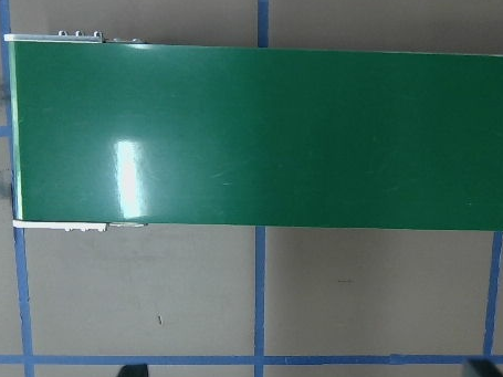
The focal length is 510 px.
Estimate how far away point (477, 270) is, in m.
0.52
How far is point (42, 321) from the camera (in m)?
0.53
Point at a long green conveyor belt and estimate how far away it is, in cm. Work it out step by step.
Pixel: (134, 133)
Edge pixels: (309, 226), (312, 50)
Span in the image = sqrt((312 - 309)^2 + (226 - 50)^2) = 176 px
Real span ≈ 14.8 cm
Depth = focal length * real span / span in the image = 510 * 14.8 / 176 = 42.9 cm
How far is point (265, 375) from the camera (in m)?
0.54
